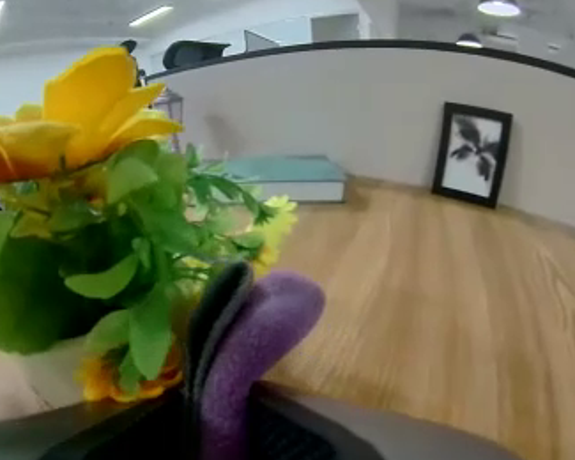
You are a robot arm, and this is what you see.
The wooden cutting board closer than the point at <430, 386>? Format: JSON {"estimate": null}
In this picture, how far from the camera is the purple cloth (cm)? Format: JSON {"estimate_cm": 8.1}
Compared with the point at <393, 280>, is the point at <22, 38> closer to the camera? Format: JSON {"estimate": false}
